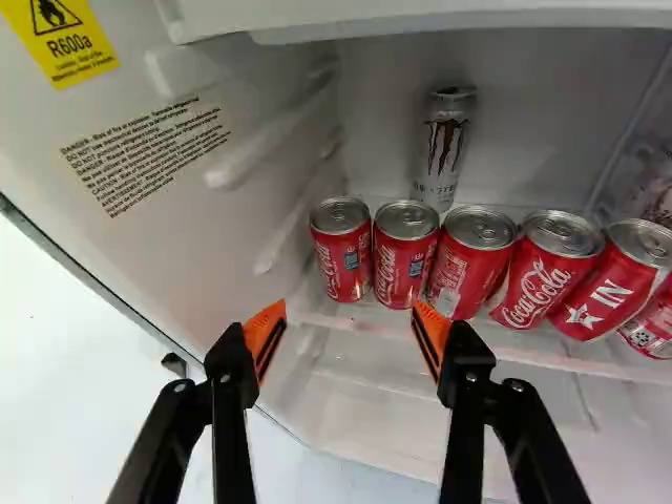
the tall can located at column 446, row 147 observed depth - 300 mm
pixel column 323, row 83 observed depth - 296 mm
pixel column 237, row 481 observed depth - 80 mm
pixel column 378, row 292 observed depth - 263 mm
